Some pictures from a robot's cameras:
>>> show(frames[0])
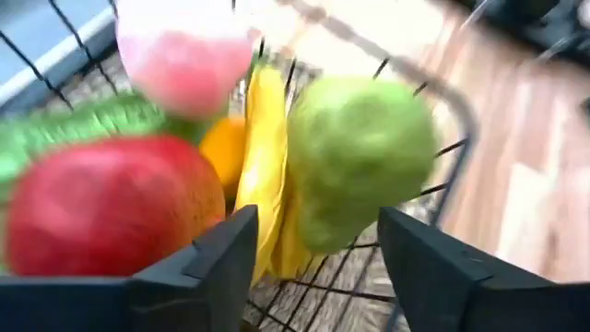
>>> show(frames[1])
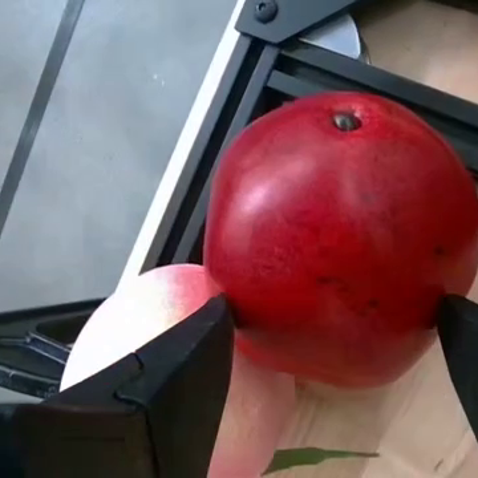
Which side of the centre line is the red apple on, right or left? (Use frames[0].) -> left
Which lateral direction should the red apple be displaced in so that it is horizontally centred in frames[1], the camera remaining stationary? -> left
